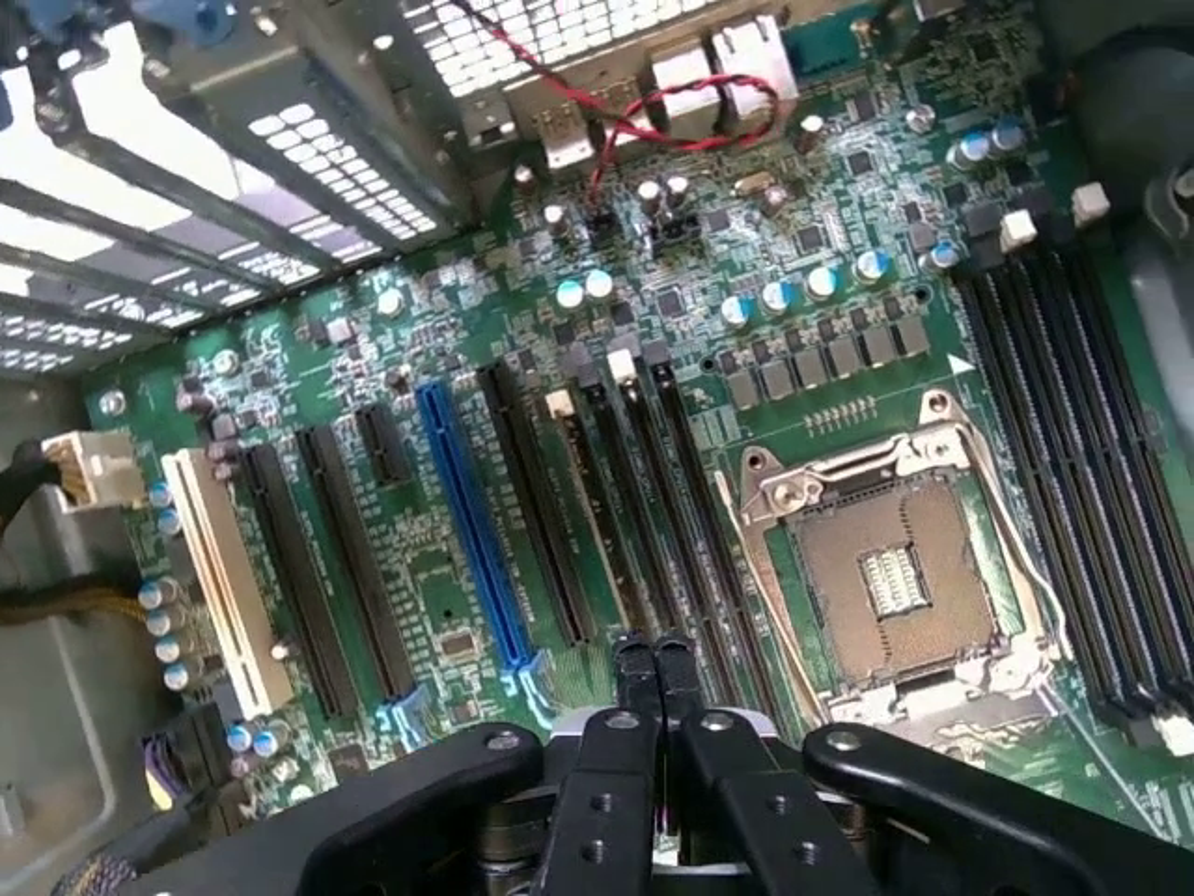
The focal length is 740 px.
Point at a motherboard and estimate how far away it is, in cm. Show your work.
Pixel: (806, 402)
Edge pixels: (94, 424), (1174, 424)
Apparent size = 1174 - 94 = 1080 px
Actual size ≈ 33.8 cm
Depth = focal length · actual size / apparent size = 740 · 33.8 / 1080 = 23.2 cm
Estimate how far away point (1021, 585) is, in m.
0.217
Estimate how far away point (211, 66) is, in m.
0.121
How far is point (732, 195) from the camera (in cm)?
22.2
